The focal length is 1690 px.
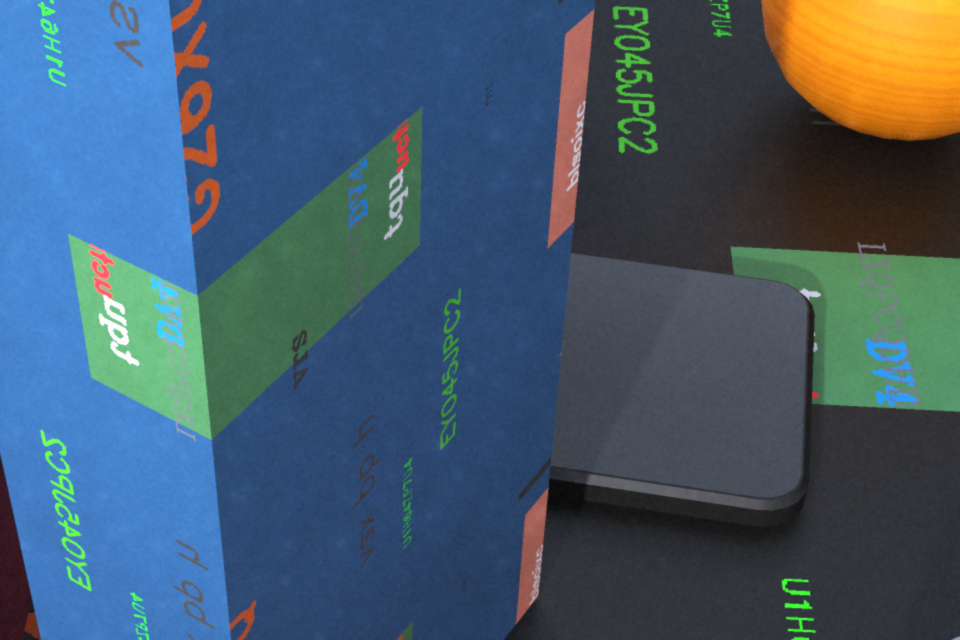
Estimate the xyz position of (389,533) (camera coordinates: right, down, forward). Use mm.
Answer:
(-14, 32, 256)

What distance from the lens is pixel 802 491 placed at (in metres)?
0.35

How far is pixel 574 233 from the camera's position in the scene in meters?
0.42

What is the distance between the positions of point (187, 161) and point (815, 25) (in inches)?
11.11

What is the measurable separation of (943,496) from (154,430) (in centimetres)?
21.0

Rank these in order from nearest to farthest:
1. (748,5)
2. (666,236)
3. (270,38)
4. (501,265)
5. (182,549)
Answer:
(270,38)
(182,549)
(501,265)
(666,236)
(748,5)

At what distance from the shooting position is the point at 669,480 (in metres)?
0.35

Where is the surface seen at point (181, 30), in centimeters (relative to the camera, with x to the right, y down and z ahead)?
(-2.9, -2.8, 16.2)

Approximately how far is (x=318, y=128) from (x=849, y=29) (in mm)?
256

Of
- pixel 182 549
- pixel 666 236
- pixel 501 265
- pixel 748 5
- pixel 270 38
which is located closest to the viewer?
pixel 270 38

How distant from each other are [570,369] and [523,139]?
0.14 metres

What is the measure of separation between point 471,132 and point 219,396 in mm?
54

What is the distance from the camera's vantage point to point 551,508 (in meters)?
0.35

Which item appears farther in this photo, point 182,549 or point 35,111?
point 182,549

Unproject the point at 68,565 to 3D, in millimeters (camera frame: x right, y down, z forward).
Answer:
(-58, 34, 237)

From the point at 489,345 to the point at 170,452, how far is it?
0.07m

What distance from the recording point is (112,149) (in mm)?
176

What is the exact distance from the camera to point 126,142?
0.17 metres

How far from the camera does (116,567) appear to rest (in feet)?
0.75

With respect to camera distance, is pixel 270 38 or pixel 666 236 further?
pixel 666 236

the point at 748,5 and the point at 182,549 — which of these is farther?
the point at 748,5

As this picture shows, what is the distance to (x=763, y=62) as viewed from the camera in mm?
484

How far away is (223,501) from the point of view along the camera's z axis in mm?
206
